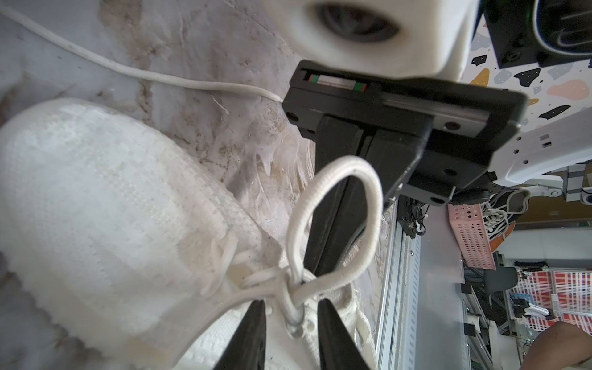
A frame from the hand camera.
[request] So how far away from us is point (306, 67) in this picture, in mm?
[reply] Seen from the camera, point (306, 67) lies at a depth of 107mm.
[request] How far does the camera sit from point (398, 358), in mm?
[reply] From where the picture was taken, point (398, 358) is about 299mm away.
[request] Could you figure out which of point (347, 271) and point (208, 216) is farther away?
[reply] Comparing point (208, 216) and point (347, 271), the more distant object is point (208, 216).
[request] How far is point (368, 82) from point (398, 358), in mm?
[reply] distance from point (368, 82) to point (398, 358) is roughly 359mm
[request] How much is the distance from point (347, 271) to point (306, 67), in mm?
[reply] Going straight from point (347, 271) to point (306, 67) covers 95mm.
